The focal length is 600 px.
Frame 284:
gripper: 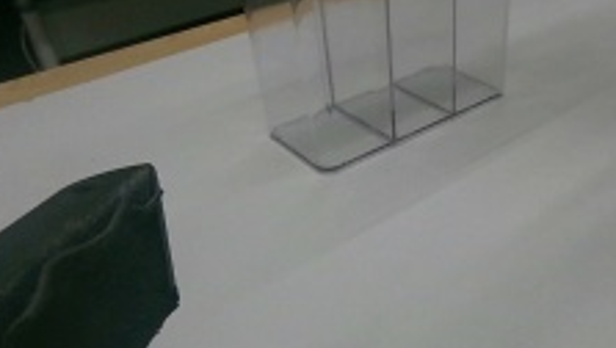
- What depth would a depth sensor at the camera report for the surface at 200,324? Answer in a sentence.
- Looking through the camera, the surface at 200,324 is about 22.3 centimeters away.
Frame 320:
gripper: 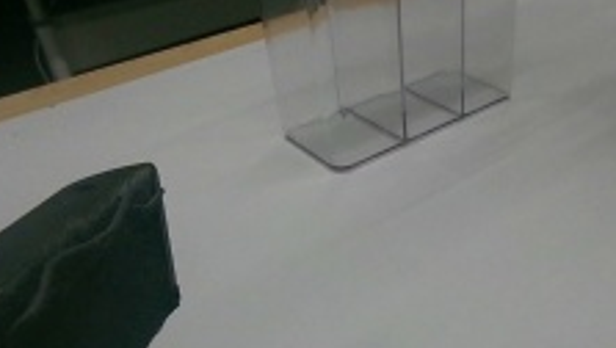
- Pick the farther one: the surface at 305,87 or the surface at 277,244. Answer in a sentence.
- Of the pair the surface at 305,87 and the surface at 277,244, the one farther out is the surface at 305,87.
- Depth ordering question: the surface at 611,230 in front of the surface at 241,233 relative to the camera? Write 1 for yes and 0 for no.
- 1
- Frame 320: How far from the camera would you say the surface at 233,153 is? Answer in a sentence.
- From the lens, the surface at 233,153 is about 33.9 centimeters away.
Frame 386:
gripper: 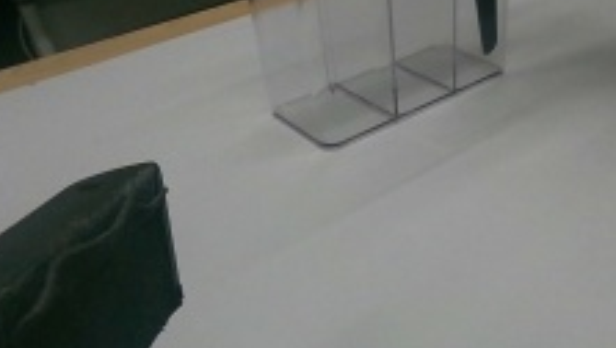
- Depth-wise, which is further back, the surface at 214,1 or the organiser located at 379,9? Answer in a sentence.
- Seen from the camera, of the surface at 214,1 and the organiser located at 379,9 the further one is the surface at 214,1.
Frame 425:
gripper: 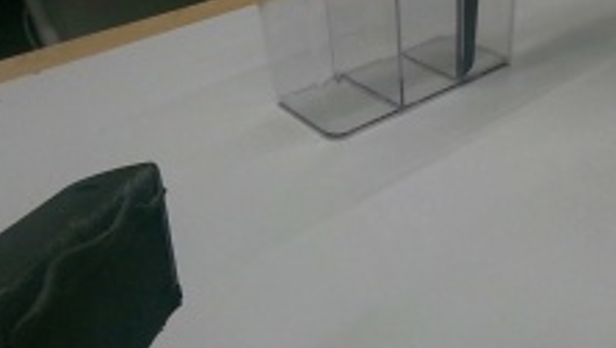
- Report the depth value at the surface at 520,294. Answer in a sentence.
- The surface at 520,294 appears at a camera distance of 19.7 centimeters.
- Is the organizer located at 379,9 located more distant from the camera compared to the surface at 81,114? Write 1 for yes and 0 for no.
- 0
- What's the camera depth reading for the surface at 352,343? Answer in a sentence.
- The range from the camera to the surface at 352,343 is 19.2 centimeters.
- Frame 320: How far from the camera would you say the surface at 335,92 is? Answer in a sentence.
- The z-distance from the camera to the surface at 335,92 is 28.7 centimeters.
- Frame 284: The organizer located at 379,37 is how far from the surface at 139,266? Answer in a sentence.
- The surface at 139,266 and the organizer located at 379,37 are 21.3 centimeters apart.
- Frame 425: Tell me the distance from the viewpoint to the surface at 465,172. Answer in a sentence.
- The surface at 465,172 lies at roughly 26.2 centimeters from the camera.
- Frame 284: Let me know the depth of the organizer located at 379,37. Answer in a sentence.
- From the lens, the organizer located at 379,37 is about 27.6 centimeters away.
